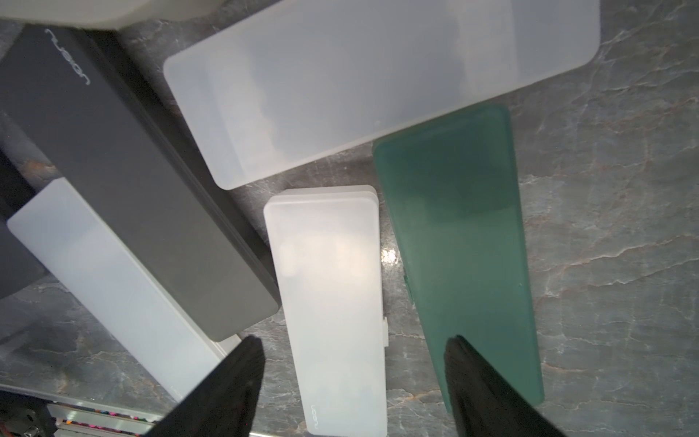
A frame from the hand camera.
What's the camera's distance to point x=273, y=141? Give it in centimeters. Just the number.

12.9

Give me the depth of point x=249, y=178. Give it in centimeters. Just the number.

13.7

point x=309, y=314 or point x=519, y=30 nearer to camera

point x=519, y=30

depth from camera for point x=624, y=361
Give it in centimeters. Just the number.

18.5

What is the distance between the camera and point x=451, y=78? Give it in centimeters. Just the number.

11.3

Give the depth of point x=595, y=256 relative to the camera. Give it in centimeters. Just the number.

16.1

